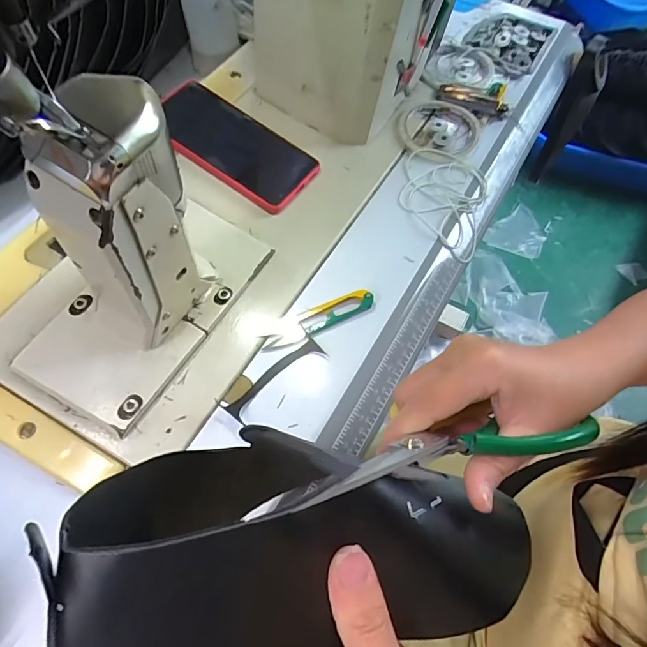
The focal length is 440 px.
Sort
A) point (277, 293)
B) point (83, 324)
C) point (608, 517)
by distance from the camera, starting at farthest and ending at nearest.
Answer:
point (277, 293) → point (83, 324) → point (608, 517)

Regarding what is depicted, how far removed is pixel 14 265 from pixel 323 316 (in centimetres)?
25.5

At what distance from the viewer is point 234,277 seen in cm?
38.5

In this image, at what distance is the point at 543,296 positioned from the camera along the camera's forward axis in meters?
1.284

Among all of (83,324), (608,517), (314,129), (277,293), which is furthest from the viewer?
(314,129)

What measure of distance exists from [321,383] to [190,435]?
10.6 cm

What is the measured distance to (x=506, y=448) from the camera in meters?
0.201

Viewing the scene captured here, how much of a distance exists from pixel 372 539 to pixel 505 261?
1320mm

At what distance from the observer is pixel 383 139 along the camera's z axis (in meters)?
0.480

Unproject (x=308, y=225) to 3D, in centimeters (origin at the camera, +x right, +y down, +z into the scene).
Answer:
(-1.4, -9.3, 42.1)

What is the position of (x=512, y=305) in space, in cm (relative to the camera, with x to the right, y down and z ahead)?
(56.1, -5.1, 127.3)

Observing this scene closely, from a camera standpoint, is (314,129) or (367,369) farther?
(314,129)

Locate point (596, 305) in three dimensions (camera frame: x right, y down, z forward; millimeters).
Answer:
(801, -51, 1247)

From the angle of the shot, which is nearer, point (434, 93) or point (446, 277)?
point (446, 277)

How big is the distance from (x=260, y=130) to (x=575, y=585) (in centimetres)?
47.9

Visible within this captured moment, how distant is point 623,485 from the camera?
11.18 inches

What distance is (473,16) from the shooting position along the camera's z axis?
0.593m

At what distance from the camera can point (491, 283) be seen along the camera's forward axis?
1.304 meters

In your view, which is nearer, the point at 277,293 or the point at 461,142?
the point at 277,293

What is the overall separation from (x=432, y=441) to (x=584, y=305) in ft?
4.187

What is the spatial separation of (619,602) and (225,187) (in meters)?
0.440

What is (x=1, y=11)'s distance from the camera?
0.162 meters

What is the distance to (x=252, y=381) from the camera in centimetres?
35.4
